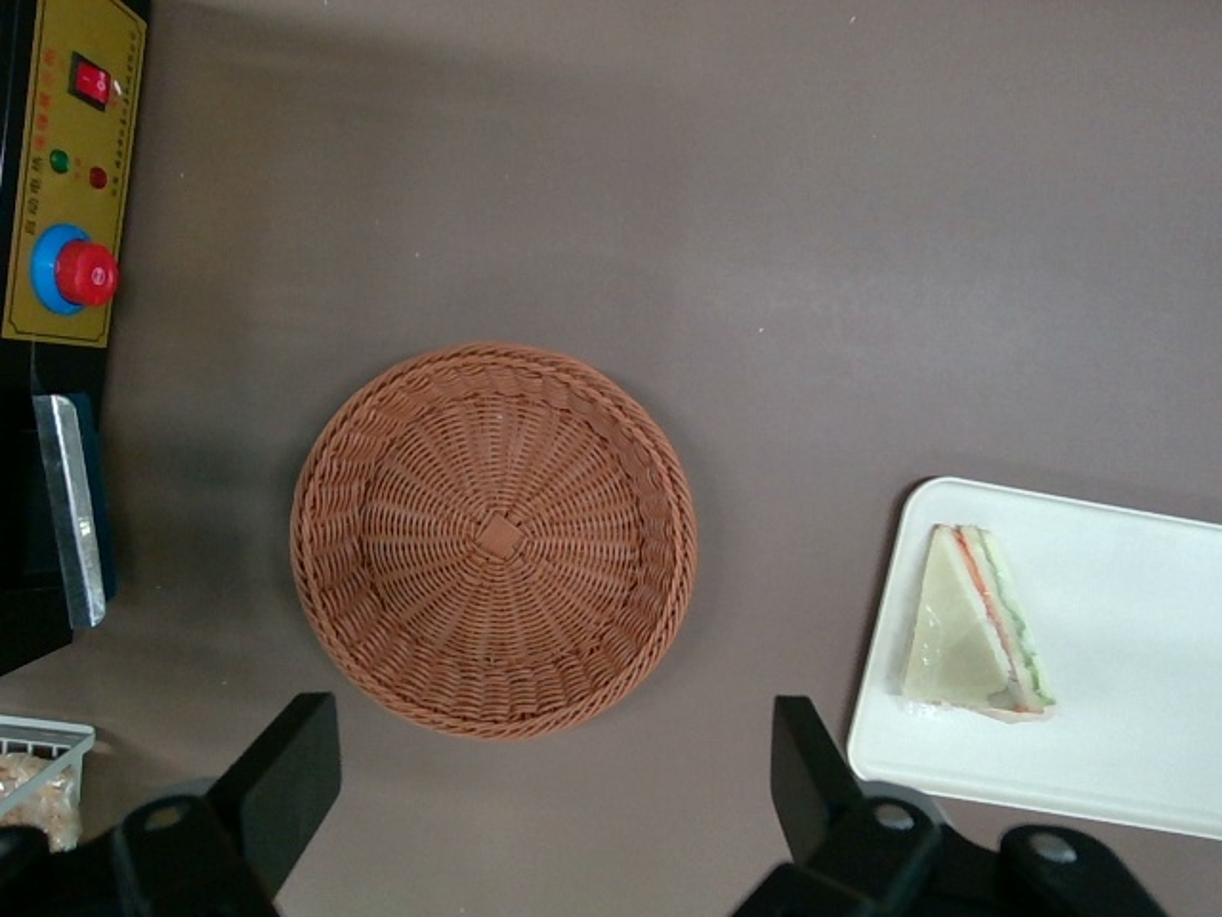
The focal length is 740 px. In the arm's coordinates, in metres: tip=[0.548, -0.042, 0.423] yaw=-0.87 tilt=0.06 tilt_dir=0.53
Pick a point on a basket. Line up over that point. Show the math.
Basket: pixel (493, 539)
Spot straight below the gripper: (592, 479)
Offset right in the image: about -0.076 m
Offset up in the image: about -0.046 m
Image right, in the arm's axes = (cos(yaw), sin(yaw)) = (cos(-0.87), sin(-0.87)) = (0.645, -0.764)
Image up, in the arm's axes = (-sin(yaw), cos(yaw)) = (0.764, 0.645)
Move = offset right * image right + offset up * image up = -0.076 * (0.645, -0.764) + (-0.046) * (0.764, 0.645) = (-0.084, 0.028) m
Goal = tip + move = (0.548, -0.042) + (-0.084, 0.028) = (0.464, -0.014) m
Distance to move = sqrt((-0.084)^2 + 0.028^2) = 0.089 m
Lined up before the move (within 0.02 m)? 0.089 >= 0.02, so no
